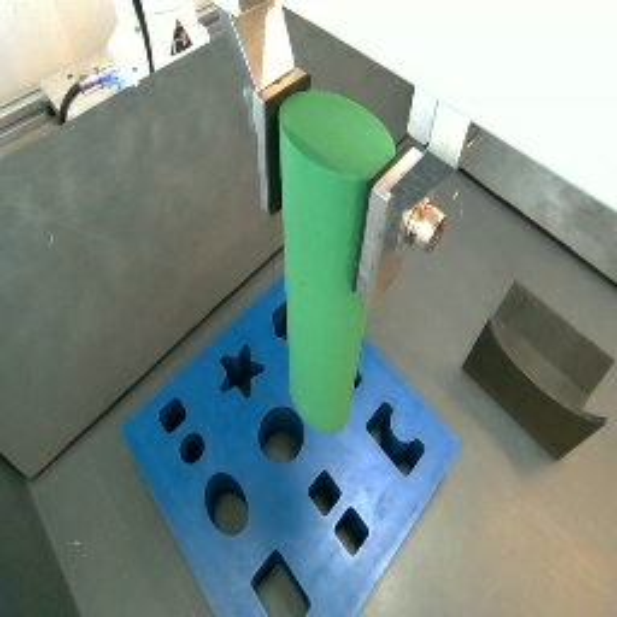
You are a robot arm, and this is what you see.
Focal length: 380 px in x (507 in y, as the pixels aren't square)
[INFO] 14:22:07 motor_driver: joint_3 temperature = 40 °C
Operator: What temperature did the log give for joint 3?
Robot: The log gave a temperature of 40 °C for joint 3.
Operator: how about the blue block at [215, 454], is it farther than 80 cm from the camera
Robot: No
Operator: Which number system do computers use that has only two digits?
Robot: Binary
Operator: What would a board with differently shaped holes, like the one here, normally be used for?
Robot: Fitting matching shapes into holes
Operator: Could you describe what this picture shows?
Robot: A robot gripper holds a green peg above a blue board with shaped holes, with a dark grey block that has a curved cutout lying on the grey surface nearby.
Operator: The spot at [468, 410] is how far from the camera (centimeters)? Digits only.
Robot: 42.5
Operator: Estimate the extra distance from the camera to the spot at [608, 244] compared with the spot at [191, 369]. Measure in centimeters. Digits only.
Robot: 11.5
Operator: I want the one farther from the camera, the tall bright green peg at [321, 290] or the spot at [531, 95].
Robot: tall bright green peg at [321, 290]
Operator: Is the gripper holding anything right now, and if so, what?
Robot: Yes, it is holding a tall green rounded peg between its two fingers.
